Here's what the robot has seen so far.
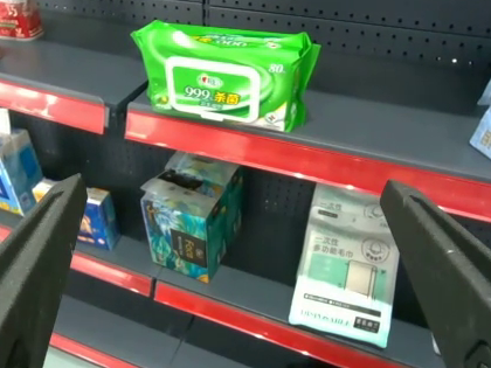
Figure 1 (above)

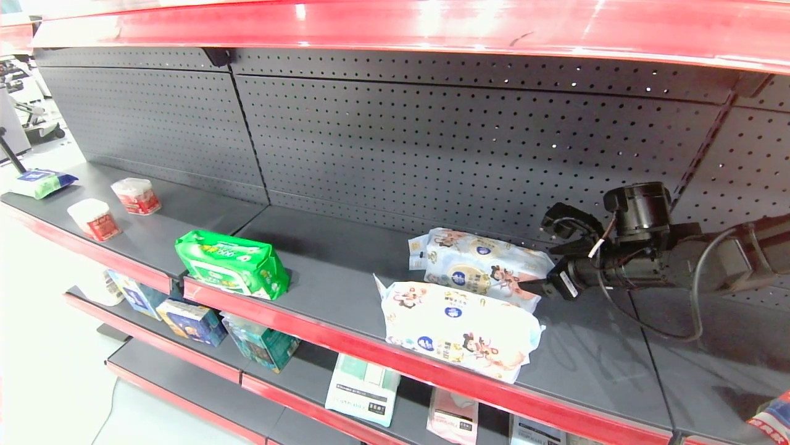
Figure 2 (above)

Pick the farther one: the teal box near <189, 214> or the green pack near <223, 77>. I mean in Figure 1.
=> I think the teal box.
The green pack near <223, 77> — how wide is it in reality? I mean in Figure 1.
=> Around 4.2 inches, I'd say.
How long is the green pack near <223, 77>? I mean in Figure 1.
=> Roughly 7.8 inches at its longest.
